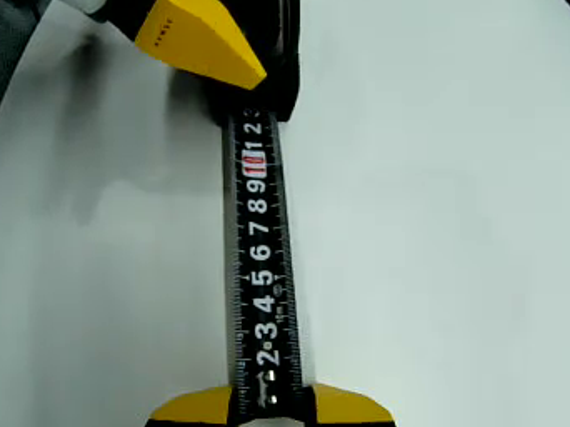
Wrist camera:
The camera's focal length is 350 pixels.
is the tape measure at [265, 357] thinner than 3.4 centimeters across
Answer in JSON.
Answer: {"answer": true}
